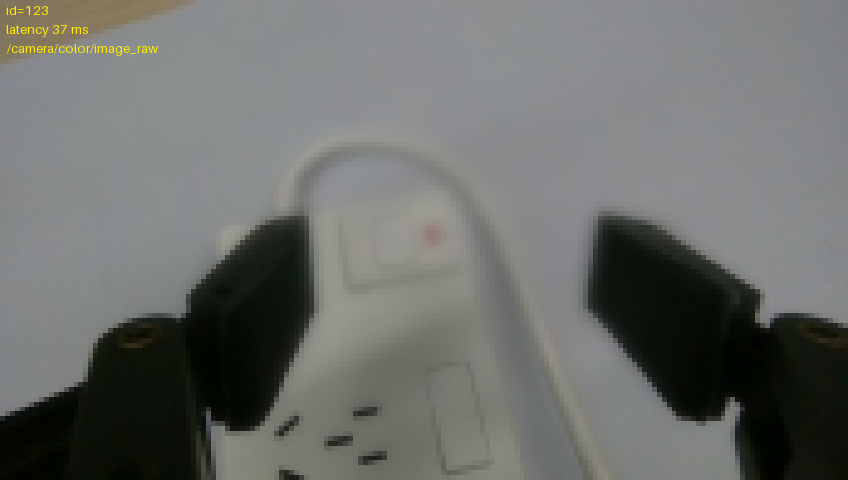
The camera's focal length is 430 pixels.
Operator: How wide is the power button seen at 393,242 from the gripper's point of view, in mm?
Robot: 13 mm
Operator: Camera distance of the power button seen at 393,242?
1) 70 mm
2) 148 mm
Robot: 2)
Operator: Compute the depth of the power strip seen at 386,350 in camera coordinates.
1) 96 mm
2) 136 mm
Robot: 2)
